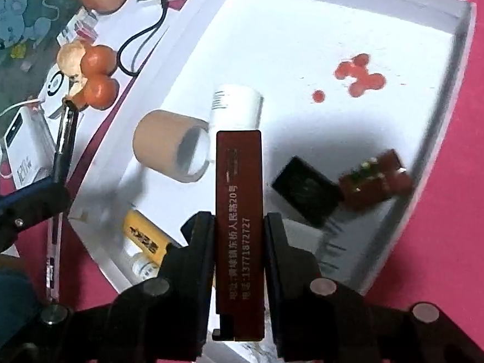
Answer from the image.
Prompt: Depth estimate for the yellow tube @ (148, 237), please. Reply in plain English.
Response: Estimated at 27.4 cm.

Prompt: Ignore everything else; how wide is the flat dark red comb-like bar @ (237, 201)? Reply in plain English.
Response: About 1.5 cm.

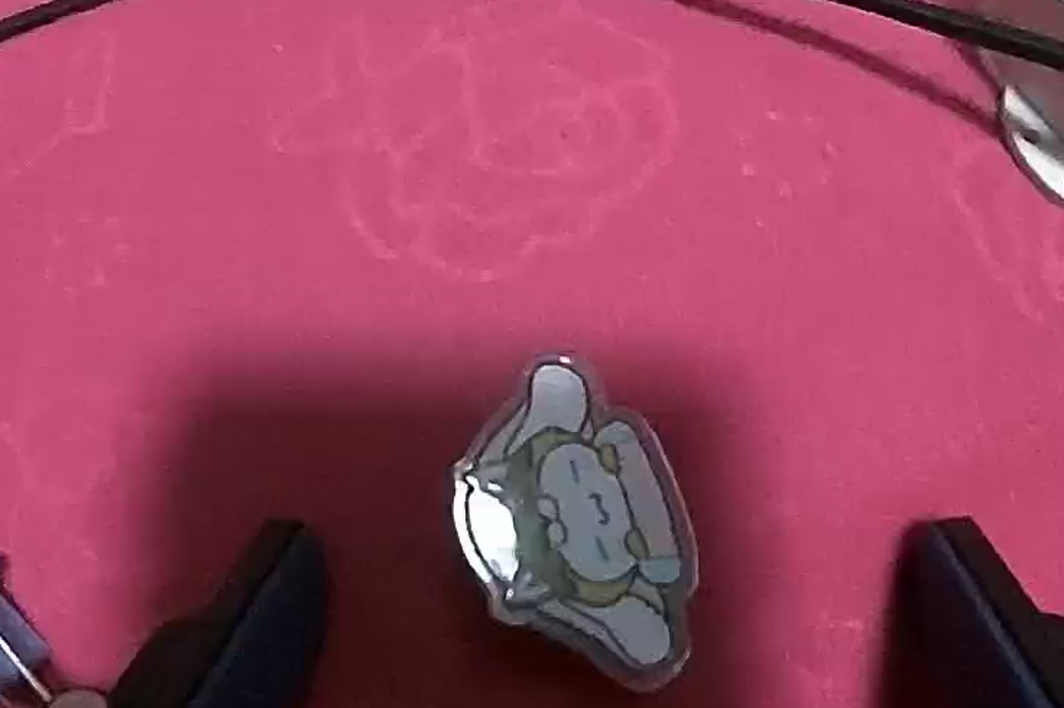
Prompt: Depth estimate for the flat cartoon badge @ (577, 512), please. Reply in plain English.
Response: Estimated at 10.7 cm.

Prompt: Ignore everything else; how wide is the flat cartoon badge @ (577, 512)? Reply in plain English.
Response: About 3.5 cm.

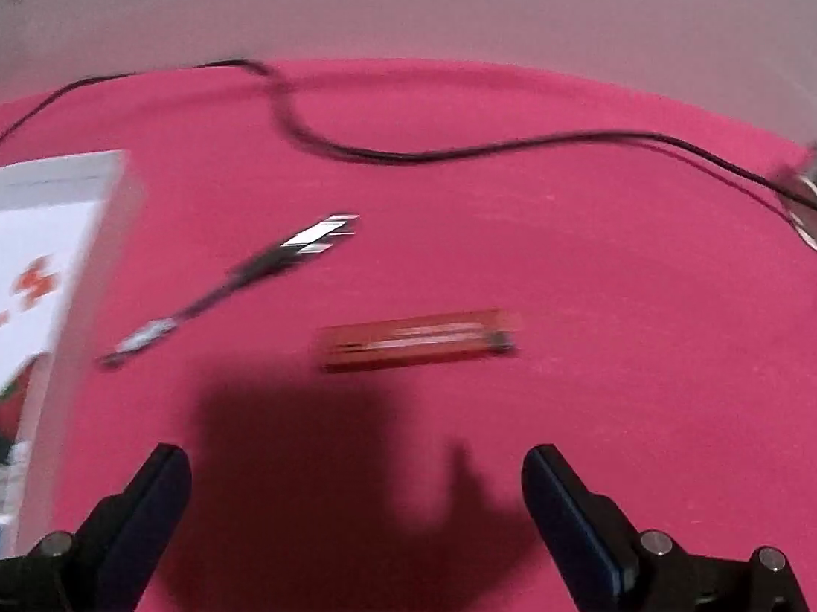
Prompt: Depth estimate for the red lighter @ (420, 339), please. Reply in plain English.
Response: Estimated at 18.3 cm.

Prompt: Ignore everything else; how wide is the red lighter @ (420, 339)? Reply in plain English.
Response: About 2.0 cm.

